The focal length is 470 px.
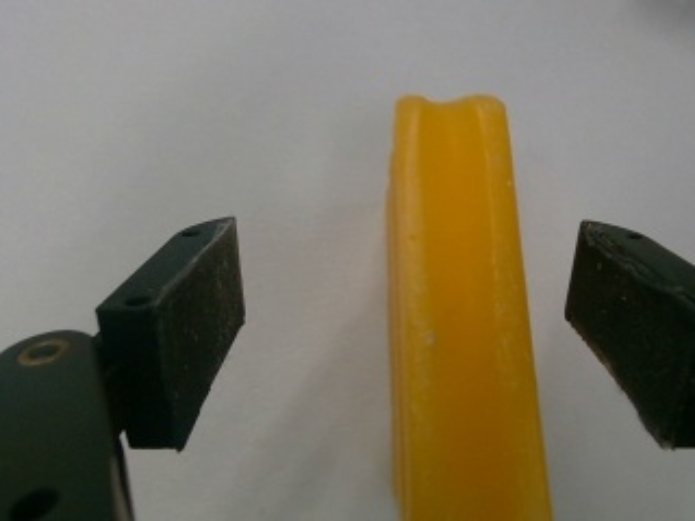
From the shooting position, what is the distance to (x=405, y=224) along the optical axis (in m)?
0.116

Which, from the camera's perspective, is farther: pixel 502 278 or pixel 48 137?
pixel 48 137

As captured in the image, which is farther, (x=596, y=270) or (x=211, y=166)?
(x=211, y=166)

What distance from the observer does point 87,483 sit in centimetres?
5.1

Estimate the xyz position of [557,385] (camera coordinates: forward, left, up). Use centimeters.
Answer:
(16.3, -7.5, -4.5)

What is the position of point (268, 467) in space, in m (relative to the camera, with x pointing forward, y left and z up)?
(0.160, 0.026, -0.070)

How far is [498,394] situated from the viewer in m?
0.100

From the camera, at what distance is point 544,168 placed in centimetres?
18.7

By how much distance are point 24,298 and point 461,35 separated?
8.07 inches

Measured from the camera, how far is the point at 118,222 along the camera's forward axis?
0.613ft

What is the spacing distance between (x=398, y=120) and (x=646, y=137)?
0.128 metres

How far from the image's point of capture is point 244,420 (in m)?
0.165

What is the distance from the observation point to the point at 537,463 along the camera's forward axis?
0.096 m

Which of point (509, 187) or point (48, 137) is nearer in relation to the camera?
point (509, 187)

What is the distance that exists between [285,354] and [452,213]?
0.086 metres

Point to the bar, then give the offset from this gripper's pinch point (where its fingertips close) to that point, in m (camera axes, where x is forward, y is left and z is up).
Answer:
(459, 326), offset (-0.005, -0.009, -0.013)

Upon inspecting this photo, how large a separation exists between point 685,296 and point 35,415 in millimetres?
94

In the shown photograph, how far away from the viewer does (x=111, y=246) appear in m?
0.184
